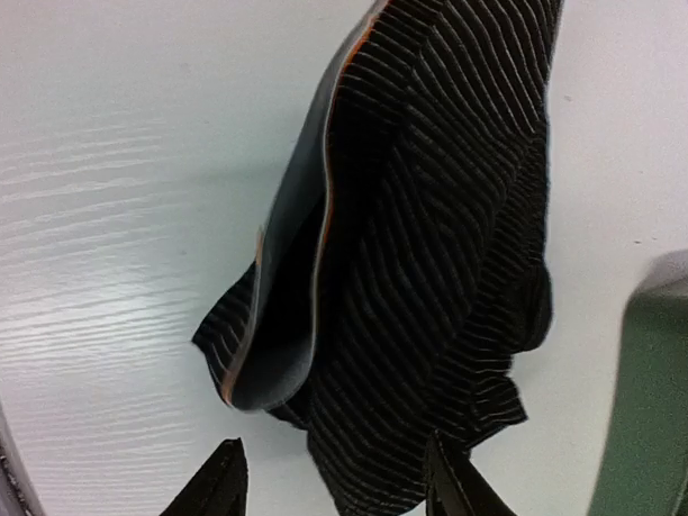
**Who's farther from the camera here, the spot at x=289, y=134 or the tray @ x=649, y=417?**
The tray @ x=649, y=417

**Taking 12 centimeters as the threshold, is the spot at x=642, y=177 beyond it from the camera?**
Yes

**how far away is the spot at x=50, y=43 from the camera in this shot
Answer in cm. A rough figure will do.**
~12 centimeters

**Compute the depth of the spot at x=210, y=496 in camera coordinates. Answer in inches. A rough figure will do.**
~3 inches

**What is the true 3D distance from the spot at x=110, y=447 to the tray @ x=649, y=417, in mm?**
~322 millimeters

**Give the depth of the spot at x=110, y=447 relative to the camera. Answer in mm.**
~136 millimeters

